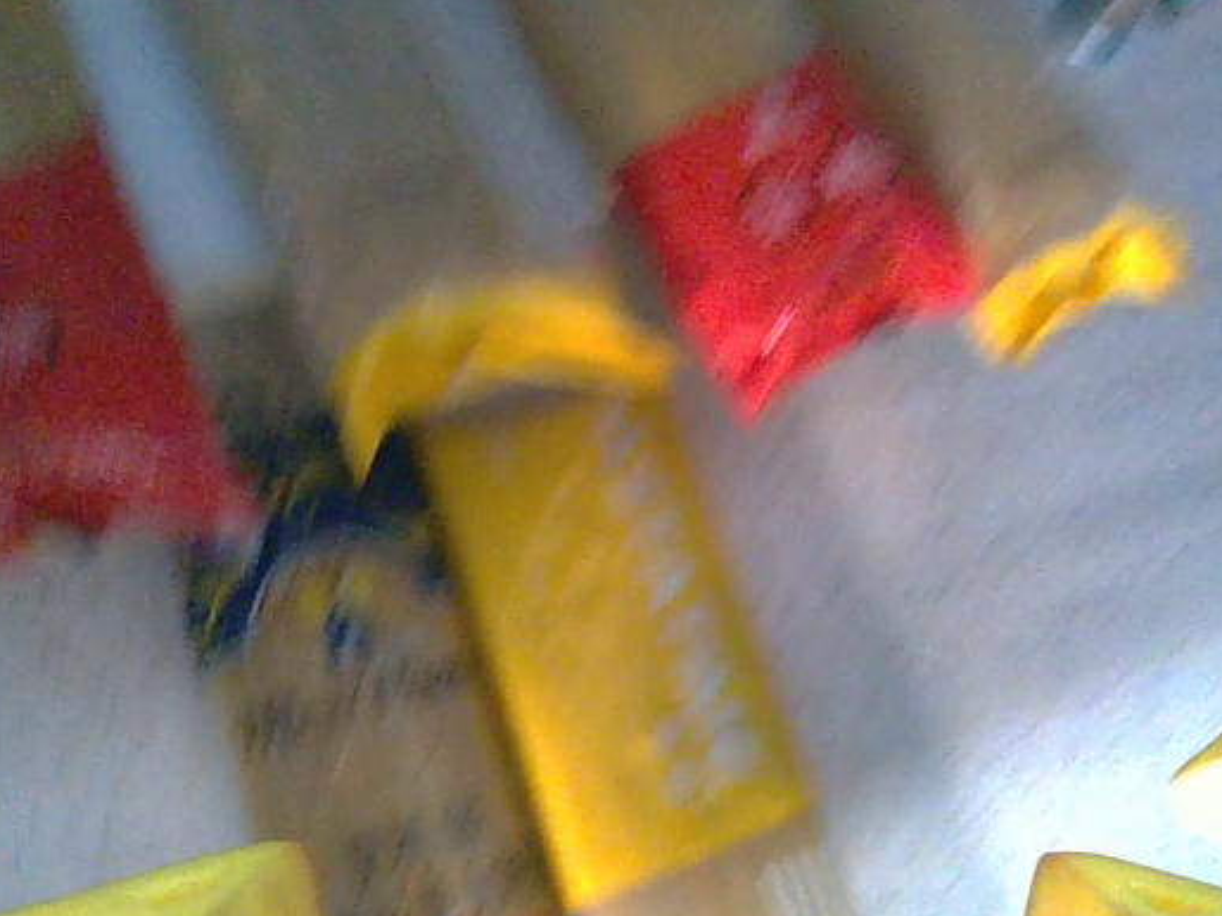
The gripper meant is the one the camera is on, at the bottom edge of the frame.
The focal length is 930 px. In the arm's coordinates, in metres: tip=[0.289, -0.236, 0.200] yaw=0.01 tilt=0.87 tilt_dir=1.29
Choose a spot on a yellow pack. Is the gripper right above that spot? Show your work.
Yellow pack: pixel (618, 644)
Going straight down, the gripper lands at: (479, 898)
Gap right in the picture ~ 0.035 m
Gap up in the picture ~ 0.068 m
Picture right, in the arm's axes = (cos(yaw), sin(yaw)) = (cos(0.01), sin(0.01)) = (1.000, 0.010)
Picture up, in the arm's axes = (-sin(yaw), cos(yaw)) = (-0.010, 1.000)
Move = gap right * picture right + gap up * picture up = 0.035 * (1.000, 0.010) + 0.068 * (-0.010, 1.000) = (0.034, 0.068) m
Target = tip + move = (0.289, -0.236) + (0.034, 0.068) = (0.323, -0.168) m
Distance to move = sqrt(0.034**2 + 0.068**2) = 0.076 m
Lined up (within 0.02 m)? 0.076 >= 0.02, so no
